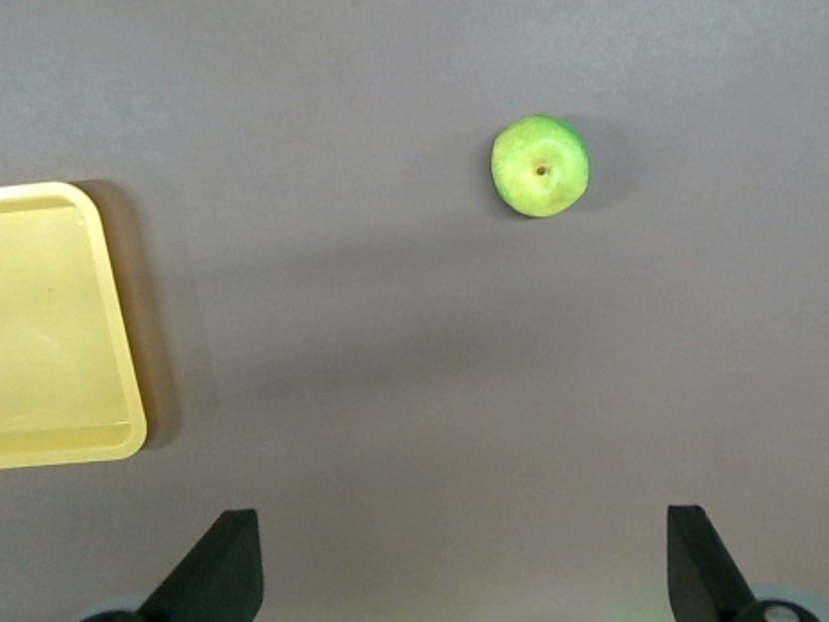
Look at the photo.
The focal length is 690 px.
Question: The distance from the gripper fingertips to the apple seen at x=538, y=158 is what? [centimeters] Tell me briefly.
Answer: The distance from the fingertips to the apple seen at x=538, y=158 is 39.8 centimeters.

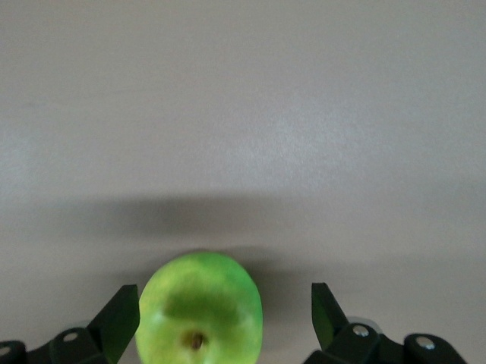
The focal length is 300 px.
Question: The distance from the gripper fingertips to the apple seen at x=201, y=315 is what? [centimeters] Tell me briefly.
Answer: The distance from the fingertips to the apple seen at x=201, y=315 is 1.9 centimeters.

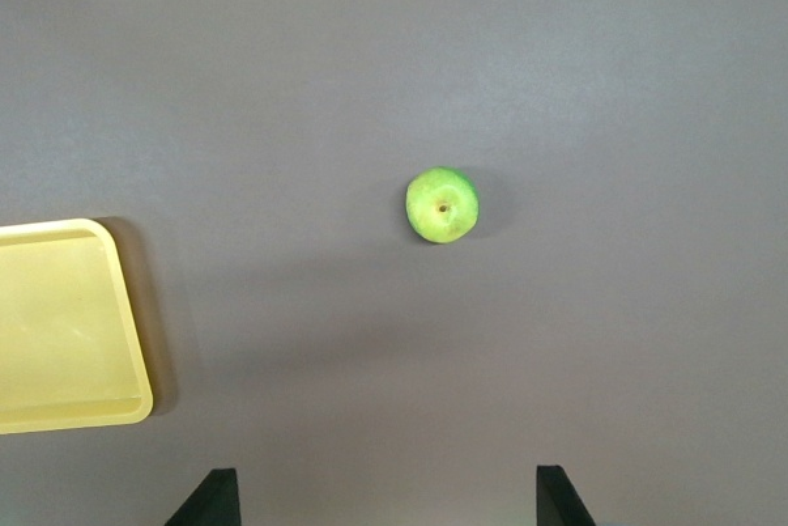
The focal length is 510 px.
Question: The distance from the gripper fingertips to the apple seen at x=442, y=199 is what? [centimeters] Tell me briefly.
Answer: The distance from the fingertips to the apple seen at x=442, y=199 is 39.3 centimeters.

